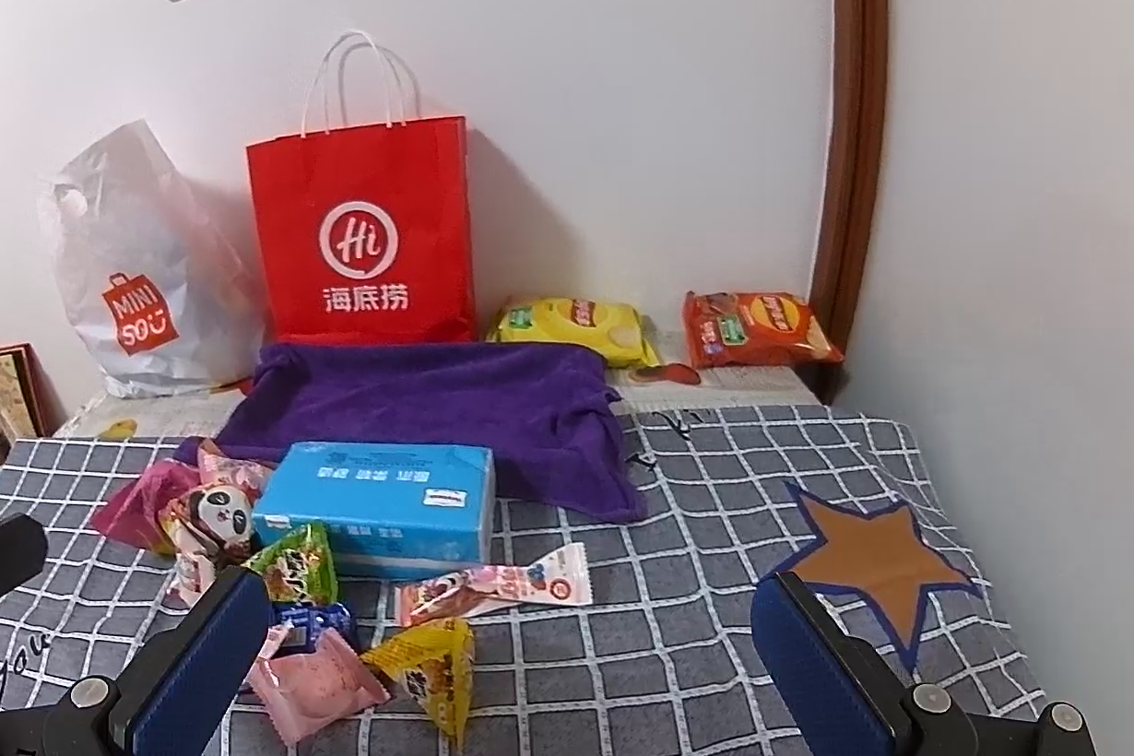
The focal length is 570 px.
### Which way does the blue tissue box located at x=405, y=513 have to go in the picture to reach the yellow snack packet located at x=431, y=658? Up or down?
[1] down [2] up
[1]

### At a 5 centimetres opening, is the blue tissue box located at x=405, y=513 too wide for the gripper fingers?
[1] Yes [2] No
[1]

